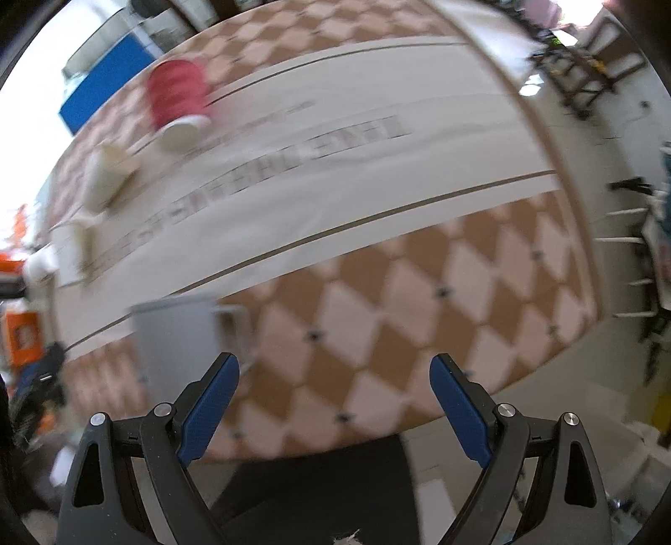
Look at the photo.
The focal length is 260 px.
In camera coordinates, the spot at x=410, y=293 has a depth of 22.5 cm.
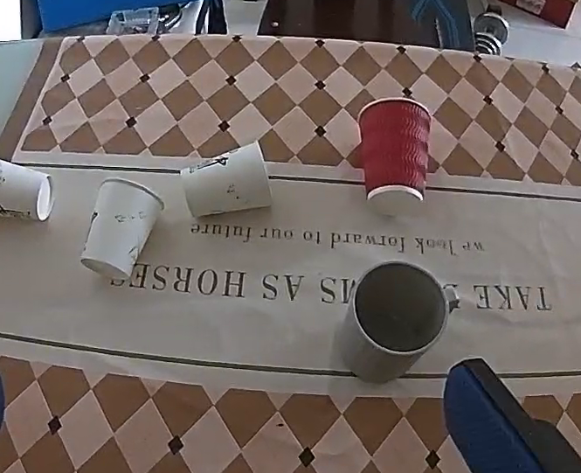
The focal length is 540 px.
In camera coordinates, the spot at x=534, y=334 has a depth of 54.9 cm.
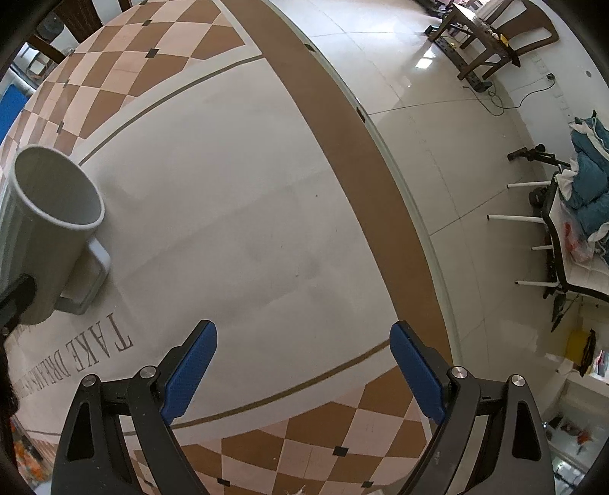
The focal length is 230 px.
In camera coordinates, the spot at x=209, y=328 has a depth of 10.1 cm.
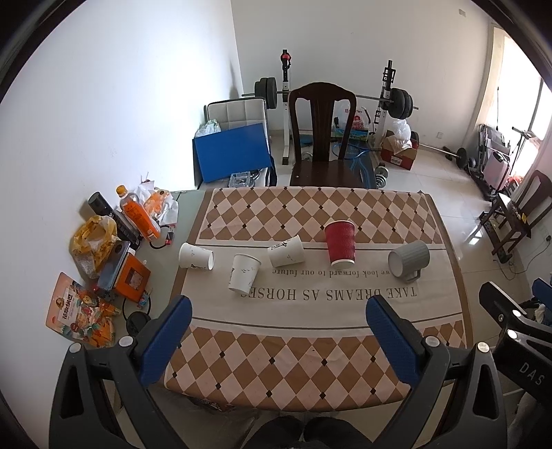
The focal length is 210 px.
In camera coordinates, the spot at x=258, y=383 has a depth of 40.5 cm.
